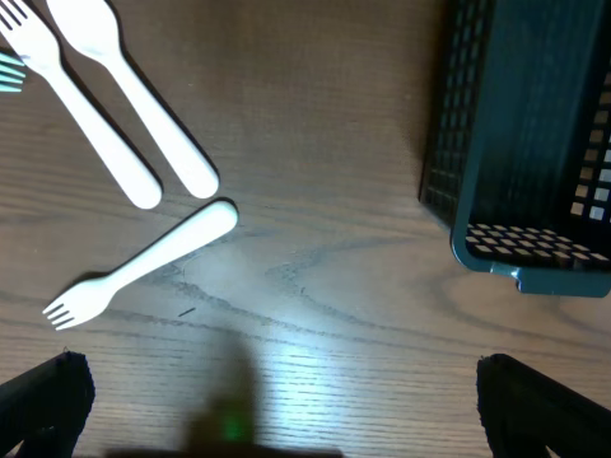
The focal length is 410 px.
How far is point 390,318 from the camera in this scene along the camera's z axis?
0.323m

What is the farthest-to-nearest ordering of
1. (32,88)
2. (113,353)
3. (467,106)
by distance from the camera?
(113,353), (32,88), (467,106)

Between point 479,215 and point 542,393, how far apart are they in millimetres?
250

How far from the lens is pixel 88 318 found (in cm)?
29.0

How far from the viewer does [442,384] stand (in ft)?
1.122

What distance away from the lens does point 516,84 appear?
0.289 m

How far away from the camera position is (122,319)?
0.297m

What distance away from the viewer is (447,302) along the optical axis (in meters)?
0.326

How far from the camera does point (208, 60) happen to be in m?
0.264

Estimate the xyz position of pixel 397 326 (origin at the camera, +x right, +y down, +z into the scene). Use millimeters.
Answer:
(71, 75, 325)

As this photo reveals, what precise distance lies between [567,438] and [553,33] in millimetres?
298

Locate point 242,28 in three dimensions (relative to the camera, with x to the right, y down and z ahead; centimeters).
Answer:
(-4.1, -12.9, 26.3)

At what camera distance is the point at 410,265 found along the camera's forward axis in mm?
315

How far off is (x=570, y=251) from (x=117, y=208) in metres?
0.293

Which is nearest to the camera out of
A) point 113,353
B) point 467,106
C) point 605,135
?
point 467,106

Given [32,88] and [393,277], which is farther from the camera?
[393,277]

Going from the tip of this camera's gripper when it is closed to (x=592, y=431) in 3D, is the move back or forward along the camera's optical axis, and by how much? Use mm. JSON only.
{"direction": "back", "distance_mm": 32}

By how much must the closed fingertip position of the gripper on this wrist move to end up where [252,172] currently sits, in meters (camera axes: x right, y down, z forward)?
(-0.029, -0.073, 0.190)

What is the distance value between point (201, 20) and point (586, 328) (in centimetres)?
37.2

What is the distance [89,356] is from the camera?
30.1cm

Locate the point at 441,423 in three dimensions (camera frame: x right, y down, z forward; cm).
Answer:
(11.3, 16.2, 35.1)

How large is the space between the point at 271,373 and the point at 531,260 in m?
0.198

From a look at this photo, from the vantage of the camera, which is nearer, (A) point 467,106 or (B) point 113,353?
(A) point 467,106

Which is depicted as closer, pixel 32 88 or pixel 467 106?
pixel 467 106

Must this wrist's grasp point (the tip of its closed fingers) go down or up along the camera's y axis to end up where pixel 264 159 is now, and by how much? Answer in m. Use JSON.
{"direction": "up", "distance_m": 0.082}

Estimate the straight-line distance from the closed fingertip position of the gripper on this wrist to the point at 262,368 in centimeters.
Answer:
23.8

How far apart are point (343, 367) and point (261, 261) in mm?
109
